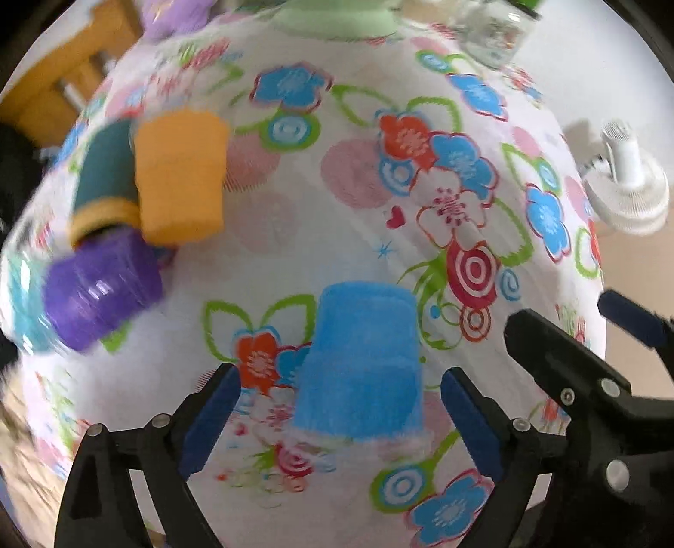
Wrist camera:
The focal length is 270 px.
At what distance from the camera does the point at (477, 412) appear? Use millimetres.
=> 71
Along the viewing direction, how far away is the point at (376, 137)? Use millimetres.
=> 207
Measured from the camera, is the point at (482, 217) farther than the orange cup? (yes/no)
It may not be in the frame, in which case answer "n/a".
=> Yes
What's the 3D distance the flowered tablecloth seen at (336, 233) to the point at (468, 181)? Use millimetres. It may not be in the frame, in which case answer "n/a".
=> 134
